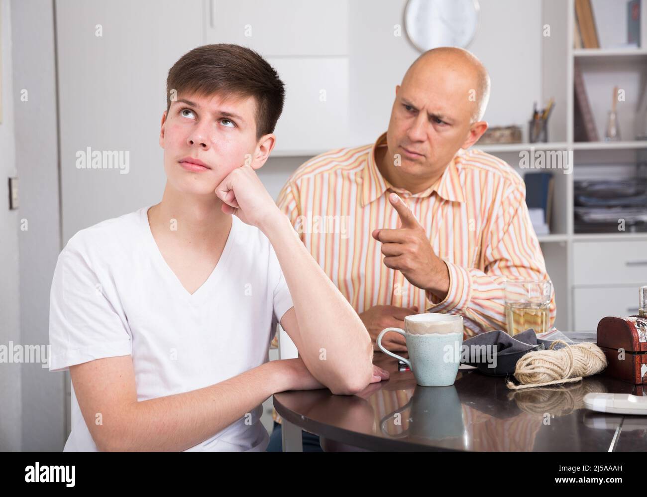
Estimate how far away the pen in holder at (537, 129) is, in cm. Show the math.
Opposite edges: (538, 118), (538, 143)
True span ≈ 11.2 cm
Apparent span = 143 − 118 = 25 px
Focal length ≈ 650 px
Distance from the camera = focal length × true span / apparent span = 650 × 11.2 / 25 = 291.2 cm
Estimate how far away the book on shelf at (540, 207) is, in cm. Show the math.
Opposite edges: (538, 171), (538, 235)
True span ≈ 30.0 cm
Apparent span = 235 − 171 = 64 px
Distance from the camera = focal length × true span / apparent span = 650 × 30.0 / 64 = 304.7 cm
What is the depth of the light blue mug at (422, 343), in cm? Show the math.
Opposite edges: (376, 343), (462, 343)
True span ≈ 14.3 cm
Apparent span = 462 − 376 = 86 px
Distance from the camera = focal length × true span / apparent span = 650 × 14.3 / 86 = 108.1 cm
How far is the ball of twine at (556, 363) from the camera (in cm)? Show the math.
Opposite edges: (508, 382), (607, 365)
True span ≈ 16.8 cm
Apparent span = √((607 − 508)² + (382 − 365)²) = 100 px
Distance from the camera = focal length × true span / apparent span = 650 × 16.8 / 100 = 109.2 cm
